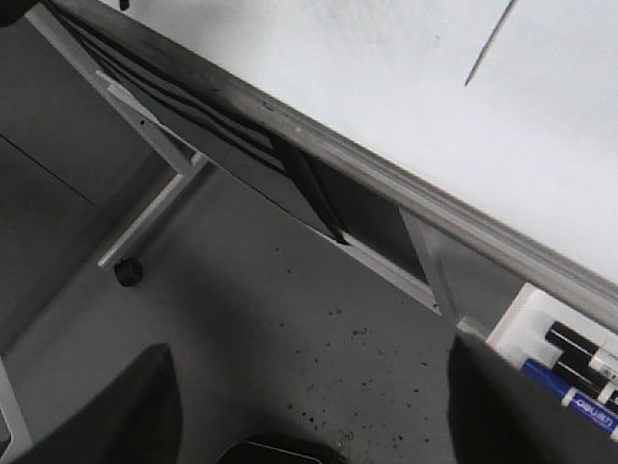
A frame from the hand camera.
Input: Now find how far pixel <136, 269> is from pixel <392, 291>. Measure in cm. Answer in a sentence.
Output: Taking depth into account, pixel <392, 291> and pixel <136, 269> are 59.3 cm apart.
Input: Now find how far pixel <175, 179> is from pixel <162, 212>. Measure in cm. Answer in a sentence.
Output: Taking depth into account, pixel <162, 212> and pixel <175, 179> are 8.8 cm apart.
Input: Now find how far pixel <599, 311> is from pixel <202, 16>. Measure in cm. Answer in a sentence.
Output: Taking depth into account, pixel <202, 16> and pixel <599, 311> are 28.0 cm apart.
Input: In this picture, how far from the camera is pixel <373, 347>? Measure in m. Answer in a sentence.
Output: The z-distance from the camera to pixel <373, 347> is 1.154 m.
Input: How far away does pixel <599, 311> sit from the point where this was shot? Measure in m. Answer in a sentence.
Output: From the lens, pixel <599, 311> is about 0.258 m away.
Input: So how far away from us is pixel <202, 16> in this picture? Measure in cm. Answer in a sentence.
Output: The camera is separated from pixel <202, 16> by 37.6 cm.
